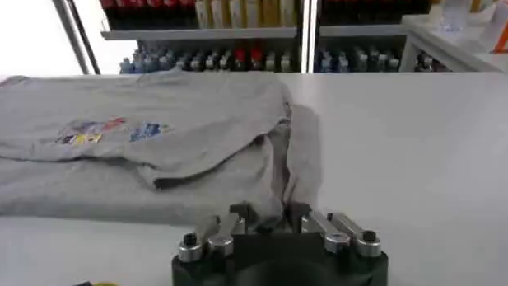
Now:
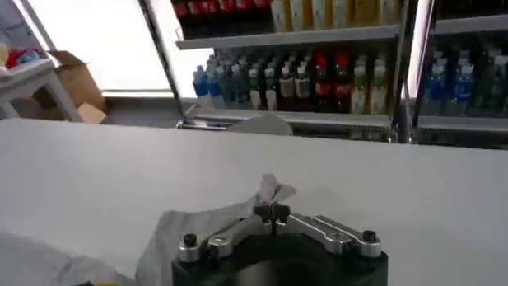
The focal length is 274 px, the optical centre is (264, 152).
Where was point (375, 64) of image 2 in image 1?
[282, 59]
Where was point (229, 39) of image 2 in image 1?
[155, 32]
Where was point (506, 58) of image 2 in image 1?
[366, 56]
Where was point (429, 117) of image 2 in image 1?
hidden
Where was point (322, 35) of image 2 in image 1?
[239, 33]
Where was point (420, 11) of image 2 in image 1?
[308, 17]
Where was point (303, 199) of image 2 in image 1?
[230, 95]
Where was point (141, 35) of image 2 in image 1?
[51, 29]
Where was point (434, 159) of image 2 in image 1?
[304, 78]
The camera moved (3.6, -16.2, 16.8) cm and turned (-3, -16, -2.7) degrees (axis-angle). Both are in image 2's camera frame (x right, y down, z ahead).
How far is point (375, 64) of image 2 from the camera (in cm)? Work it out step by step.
In image 1: (282, 59)
Lens distortion: small
Without the rotation = (282, 59) rotated by (3, 16, 2.7) degrees = (369, 39)
Parallax in y = 39 - 64 = -25 px
Pixels from centre = 39 - 152 = -113 px
Depth = (focal length * move down - pixels from centre * move ahead) / parallax = (274 * (-16.2) - (-113) * 16.8) / (-25) = (-4438.8 - (-1898.4)) / (-25) = -2540.4 / (-25) = 101.6 cm
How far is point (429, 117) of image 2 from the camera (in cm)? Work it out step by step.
In image 1: hidden, so can't triangulate
Depth ~ 96.2 cm
